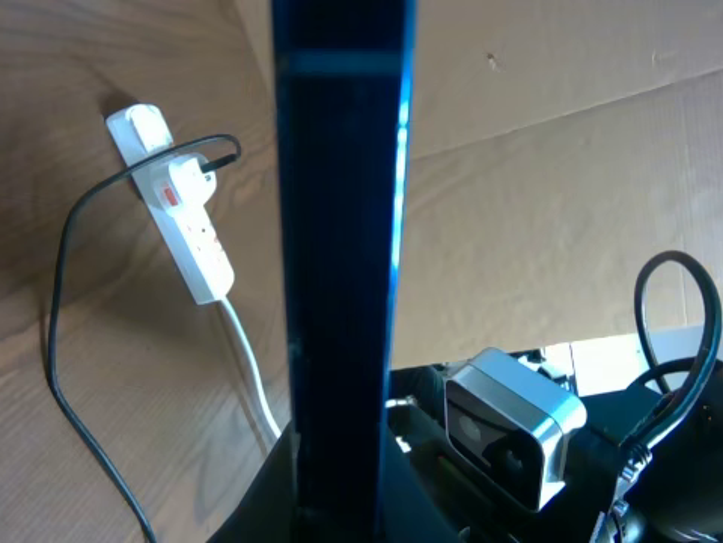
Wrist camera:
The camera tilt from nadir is 74°.
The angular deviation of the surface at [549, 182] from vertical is 5°.
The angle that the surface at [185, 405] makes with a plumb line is 90°.
